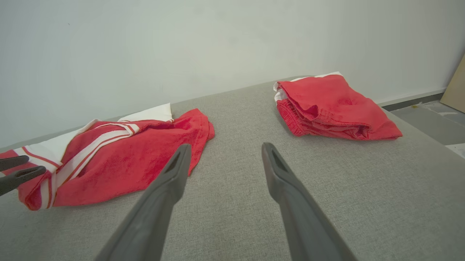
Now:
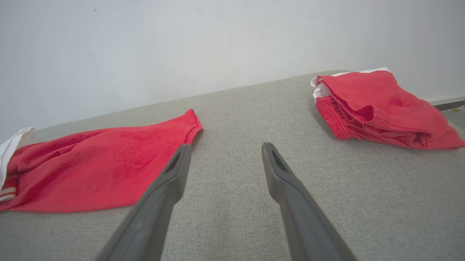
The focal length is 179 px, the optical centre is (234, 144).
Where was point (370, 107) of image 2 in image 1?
[316, 106]
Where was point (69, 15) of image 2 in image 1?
[43, 30]
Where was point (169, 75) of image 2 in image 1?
[146, 85]
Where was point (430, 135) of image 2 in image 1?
[369, 127]
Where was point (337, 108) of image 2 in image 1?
[293, 109]
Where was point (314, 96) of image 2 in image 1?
[275, 99]
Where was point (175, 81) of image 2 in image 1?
[153, 91]
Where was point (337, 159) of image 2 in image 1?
[294, 153]
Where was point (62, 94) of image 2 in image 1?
[37, 108]
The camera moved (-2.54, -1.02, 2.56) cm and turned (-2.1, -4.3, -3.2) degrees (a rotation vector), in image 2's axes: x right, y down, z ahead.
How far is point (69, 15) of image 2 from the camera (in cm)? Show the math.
In image 1: (43, 30)
Lens distortion: too large to triangulate
Depth ~ 48.5 cm
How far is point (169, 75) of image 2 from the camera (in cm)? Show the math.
In image 1: (146, 85)
Lens distortion: small
Without the rotation = (146, 85) rotated by (2.1, 4.3, 3.2) degrees = (165, 75)
Parallax in x = 165 - 169 = -4 px, too small to triangulate
Depth ~ 60.2 cm
